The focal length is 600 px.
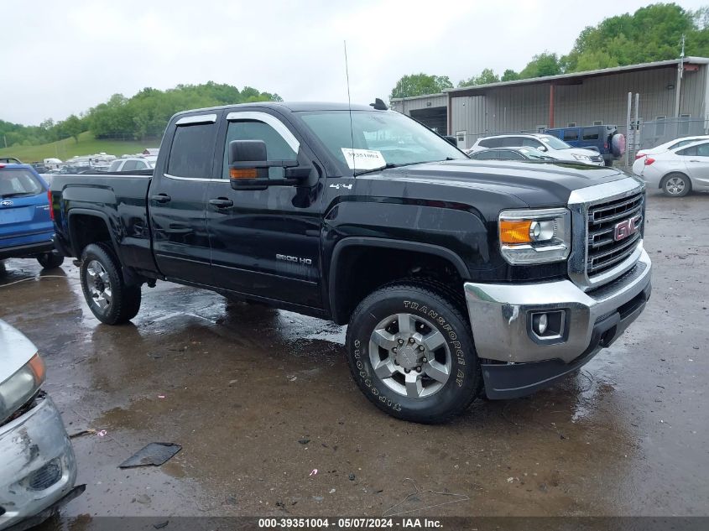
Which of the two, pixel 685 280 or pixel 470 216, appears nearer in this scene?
pixel 470 216

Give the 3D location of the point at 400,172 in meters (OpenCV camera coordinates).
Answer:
(0.30, -0.60, 3.86)

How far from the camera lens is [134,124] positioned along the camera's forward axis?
6550 centimetres

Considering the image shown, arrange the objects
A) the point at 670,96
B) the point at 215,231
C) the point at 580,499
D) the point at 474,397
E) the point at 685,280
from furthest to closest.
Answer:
1. the point at 670,96
2. the point at 685,280
3. the point at 215,231
4. the point at 474,397
5. the point at 580,499

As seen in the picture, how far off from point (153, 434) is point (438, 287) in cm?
200

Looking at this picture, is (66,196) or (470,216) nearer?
(470,216)

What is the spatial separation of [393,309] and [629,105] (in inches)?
983

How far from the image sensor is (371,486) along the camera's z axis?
10.1 ft

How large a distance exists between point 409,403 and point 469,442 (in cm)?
42

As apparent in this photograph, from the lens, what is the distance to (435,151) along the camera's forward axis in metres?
4.70

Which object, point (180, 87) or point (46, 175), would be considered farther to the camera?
point (180, 87)

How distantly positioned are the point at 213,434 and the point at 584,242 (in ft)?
8.12

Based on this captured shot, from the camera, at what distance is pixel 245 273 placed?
4.47 metres

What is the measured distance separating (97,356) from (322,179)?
280 cm

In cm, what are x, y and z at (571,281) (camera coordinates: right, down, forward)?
(117, 9, 322)

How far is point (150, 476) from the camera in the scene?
3271mm

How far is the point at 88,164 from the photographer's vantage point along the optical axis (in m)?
33.7

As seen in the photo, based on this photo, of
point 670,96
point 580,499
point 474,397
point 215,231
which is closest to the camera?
point 580,499

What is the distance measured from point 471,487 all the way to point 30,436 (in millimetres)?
2076

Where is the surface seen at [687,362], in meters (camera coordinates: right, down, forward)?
(2.50, 0.73, 4.48)

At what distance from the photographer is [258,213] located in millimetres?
4266

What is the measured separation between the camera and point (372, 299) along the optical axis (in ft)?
12.1

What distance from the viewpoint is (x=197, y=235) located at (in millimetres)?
4758
